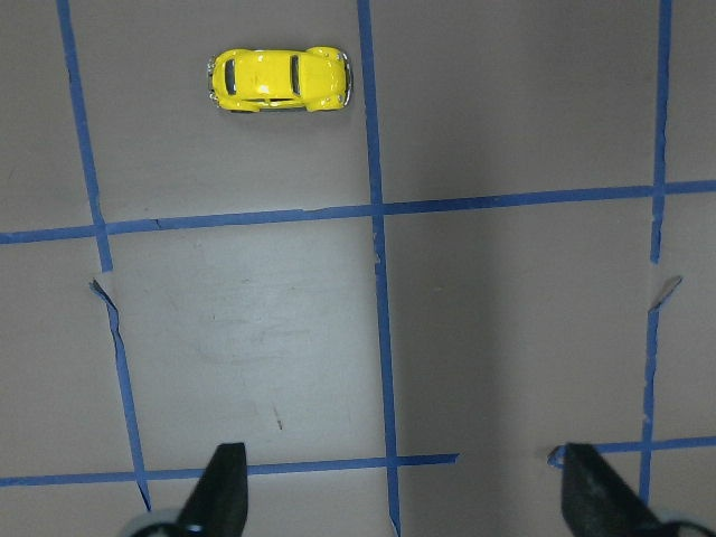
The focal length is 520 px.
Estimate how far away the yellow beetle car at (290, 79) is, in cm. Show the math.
Physical size ≈ 11.4 cm
Endpoints: (208, 82), (352, 78)
Apparent size = √((352 - 208)² + (82 - 78)²) = 144 px
Depth = focal length × physical size / apparent size = 520 × 11.4 / 144 = 41.2 cm
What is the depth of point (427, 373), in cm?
47.5
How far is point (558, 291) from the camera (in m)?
0.460
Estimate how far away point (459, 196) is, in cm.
44.4
